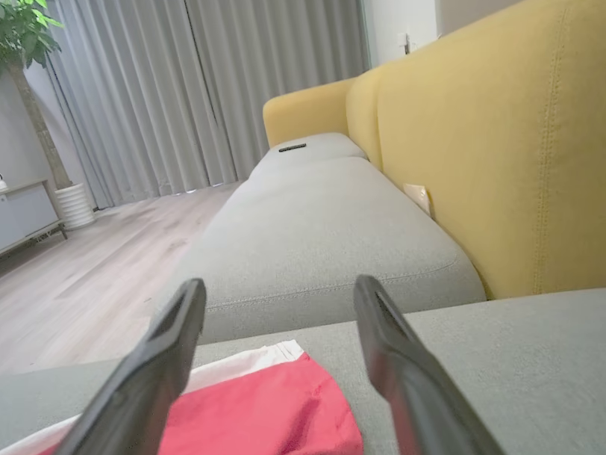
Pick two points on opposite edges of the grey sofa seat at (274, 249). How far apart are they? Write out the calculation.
Physical size ≈ 50.7 cm
Opposite edges: (178, 264), (437, 225)
Size in the image = √((437 − 178)² + (264 − 225)²) = 262 px
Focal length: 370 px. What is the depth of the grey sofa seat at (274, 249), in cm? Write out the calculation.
Depth = focal length × physical size ÷ size in the image = 370 × 50.7 ÷ 262 = 71.6 cm
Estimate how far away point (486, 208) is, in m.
0.552
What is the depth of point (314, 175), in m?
1.218
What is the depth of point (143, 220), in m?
3.015
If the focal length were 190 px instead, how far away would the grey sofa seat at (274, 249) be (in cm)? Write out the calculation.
Depth = focal length × physical size ÷ size in the image = 190 × 50.7 ÷ 262 = 36.8 cm
